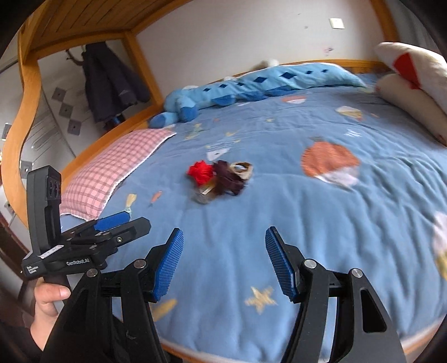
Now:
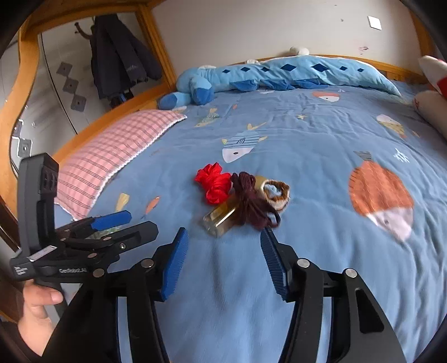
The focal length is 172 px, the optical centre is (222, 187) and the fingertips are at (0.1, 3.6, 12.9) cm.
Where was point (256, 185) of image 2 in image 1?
[229, 166]
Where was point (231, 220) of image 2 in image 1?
[215, 192]
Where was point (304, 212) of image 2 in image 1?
[266, 180]
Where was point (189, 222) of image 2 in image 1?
[185, 201]
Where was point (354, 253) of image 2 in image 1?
[303, 199]
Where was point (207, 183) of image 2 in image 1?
[196, 172]
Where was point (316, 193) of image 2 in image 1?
[275, 169]
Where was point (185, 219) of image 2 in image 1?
[182, 200]
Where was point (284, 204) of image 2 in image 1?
[249, 175]
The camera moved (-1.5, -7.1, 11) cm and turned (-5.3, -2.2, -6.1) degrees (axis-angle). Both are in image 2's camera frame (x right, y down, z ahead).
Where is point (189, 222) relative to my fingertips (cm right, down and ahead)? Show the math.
Match in image 1: (185, 201)
Lens distortion: small
With the camera's turn undone = (185, 201) rotated by (5.3, 2.2, 6.1) degrees = (192, 181)
Parallax in y = 181 - 222 = -41 px
Pixels from centre = 181 - 187 = -6 px
Depth = (focal length · move down - pixels from centre · move ahead) / parallax = (172 · (-7.1) - (-6) · 11) / (-41) = (-1221.2 - (-66)) / (-41) = -1155.2 / (-41) = 28.2 cm
Right of the camera ≈ -5.6 cm
Down from the camera ≈ 5.9 cm
Offset = (right, down, depth) - fingertips = (-5.6, 5.9, 28.2) - (0.1, 3.6, 12.9) = (-5.7, 2.3, 15.3) cm
Is that point where the fingertips would close? no
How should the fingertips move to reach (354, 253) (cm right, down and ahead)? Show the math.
Match in image 1: (303, 199)
Lens distortion: too large to triangulate
Depth by eye ≈ 14.9 cm
Right of the camera ≈ 15.7 cm
Down from the camera ≈ 7.9 cm
Offset = (right, down, depth) - fingertips = (15.7, 7.9, 14.9) - (0.1, 3.6, 12.9) = (15.6, 4.3, 2.0) cm
Is that point where the fingertips would close? no
